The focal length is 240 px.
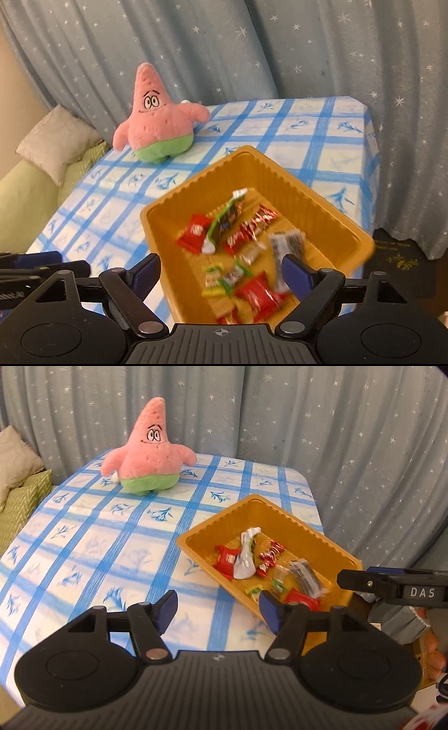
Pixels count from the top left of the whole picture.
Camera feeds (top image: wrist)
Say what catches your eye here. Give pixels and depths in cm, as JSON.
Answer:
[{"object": "blue-checked tablecloth", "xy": [318, 137], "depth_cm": 46.6}, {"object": "dark striped packet", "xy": [286, 241], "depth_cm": 29.2}, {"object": "beige pillow", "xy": [57, 141], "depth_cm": 116.5}, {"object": "golden plastic tray", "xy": [157, 231], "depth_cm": 35.2}, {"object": "pink Patrick plush toy", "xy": [157, 118], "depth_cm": 52.3}]

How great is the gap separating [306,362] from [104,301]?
7.4cm

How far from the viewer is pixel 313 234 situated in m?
0.291

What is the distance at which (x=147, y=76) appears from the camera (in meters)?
0.514

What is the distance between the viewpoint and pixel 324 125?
0.495m

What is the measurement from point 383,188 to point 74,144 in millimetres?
1568

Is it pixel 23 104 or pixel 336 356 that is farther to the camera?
pixel 23 104

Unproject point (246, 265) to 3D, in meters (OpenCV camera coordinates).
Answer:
(0.030, 0.107, 0.299)

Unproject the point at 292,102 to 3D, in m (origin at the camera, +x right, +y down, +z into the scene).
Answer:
(0.189, -0.223, 0.630)

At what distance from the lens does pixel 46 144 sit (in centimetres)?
112.8

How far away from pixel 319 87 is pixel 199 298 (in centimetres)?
64.8

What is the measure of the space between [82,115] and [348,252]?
154.7 centimetres

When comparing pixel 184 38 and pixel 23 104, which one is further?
pixel 23 104

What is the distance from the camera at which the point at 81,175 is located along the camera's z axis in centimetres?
105.1

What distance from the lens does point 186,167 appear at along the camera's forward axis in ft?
1.793

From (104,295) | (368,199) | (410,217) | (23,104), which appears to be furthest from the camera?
(23,104)

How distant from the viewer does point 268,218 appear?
0.343 meters

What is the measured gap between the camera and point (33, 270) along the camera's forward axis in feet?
0.447
